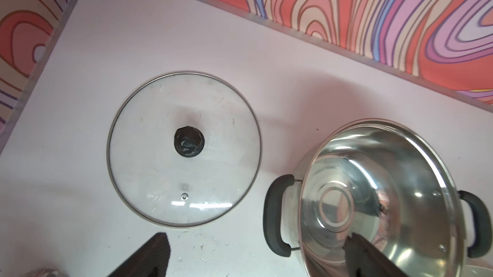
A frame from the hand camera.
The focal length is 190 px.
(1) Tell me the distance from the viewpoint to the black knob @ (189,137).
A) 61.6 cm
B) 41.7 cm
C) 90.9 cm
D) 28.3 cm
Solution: D
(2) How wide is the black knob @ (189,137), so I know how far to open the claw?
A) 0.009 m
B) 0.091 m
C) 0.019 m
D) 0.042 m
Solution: D
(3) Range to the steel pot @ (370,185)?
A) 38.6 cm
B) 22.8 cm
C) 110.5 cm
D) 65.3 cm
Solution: A
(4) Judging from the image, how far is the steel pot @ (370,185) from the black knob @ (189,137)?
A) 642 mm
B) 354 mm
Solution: B
